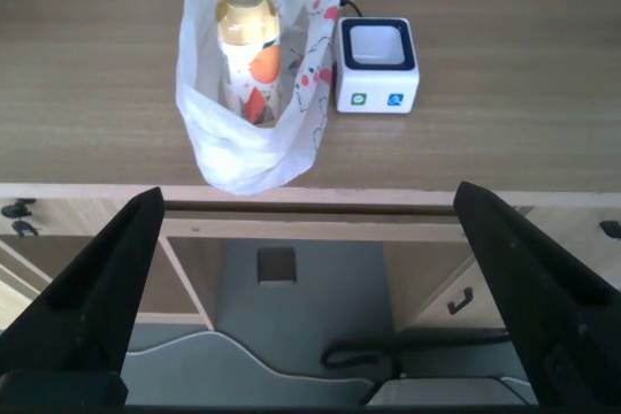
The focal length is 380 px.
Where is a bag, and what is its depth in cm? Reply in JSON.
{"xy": [251, 156], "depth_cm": 34.7}
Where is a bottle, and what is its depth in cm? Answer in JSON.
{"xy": [247, 18], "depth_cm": 34.9}
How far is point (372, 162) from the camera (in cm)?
44.4
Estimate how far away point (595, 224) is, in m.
0.51
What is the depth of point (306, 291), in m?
1.10
